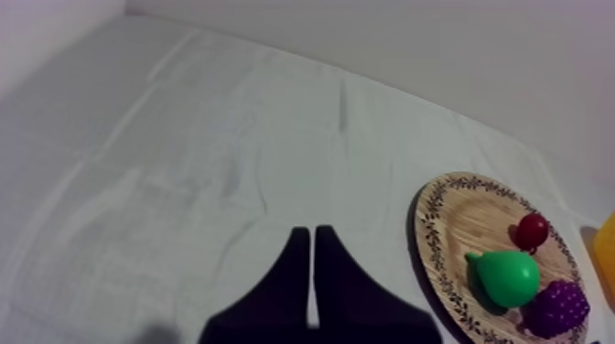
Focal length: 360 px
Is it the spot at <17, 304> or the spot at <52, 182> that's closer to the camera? the spot at <17, 304>
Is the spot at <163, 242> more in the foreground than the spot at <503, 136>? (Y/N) Y
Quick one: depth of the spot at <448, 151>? 555 mm
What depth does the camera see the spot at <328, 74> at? 627 mm
